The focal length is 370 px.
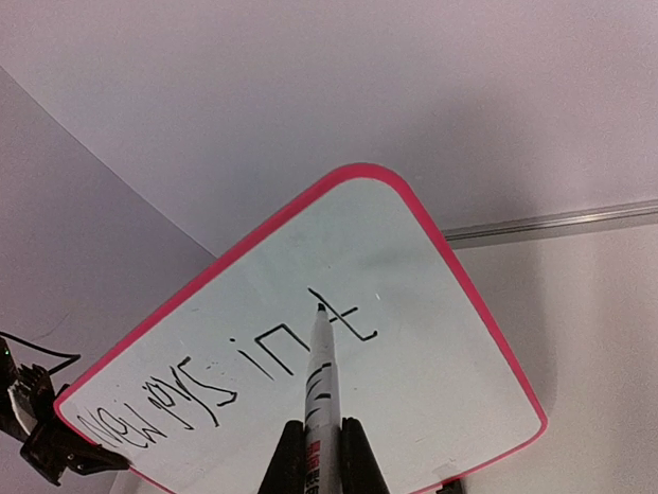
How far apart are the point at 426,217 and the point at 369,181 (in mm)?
32

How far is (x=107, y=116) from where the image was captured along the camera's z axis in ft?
1.880

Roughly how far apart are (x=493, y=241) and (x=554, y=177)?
0.114 metres

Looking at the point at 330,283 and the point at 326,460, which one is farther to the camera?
the point at 330,283

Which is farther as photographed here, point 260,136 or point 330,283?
point 260,136

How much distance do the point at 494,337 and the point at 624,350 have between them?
0.190 meters

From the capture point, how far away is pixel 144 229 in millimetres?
790

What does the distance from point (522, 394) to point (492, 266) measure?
0.706 feet

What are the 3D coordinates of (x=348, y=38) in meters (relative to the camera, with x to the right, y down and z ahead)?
(0.020, -0.211, 0.330)

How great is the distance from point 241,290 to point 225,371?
0.207 feet

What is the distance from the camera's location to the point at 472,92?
328 millimetres

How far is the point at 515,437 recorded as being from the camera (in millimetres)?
243

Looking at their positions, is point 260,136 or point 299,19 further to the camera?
point 260,136

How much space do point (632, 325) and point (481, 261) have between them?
0.200m

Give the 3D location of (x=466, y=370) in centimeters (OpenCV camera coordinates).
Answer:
(8.5, 7.6, 20.6)

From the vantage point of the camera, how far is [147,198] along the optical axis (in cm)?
79.0

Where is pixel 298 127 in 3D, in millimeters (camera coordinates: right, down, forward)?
(-40, -156, 459)

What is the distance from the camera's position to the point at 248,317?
0.189m

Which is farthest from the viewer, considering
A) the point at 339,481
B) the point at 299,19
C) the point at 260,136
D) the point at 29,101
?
the point at 29,101

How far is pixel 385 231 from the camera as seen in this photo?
165 mm

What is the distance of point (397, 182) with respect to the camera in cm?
15.5

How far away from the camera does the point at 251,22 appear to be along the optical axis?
34.4cm

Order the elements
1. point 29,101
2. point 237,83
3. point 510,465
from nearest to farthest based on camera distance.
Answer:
point 510,465, point 237,83, point 29,101
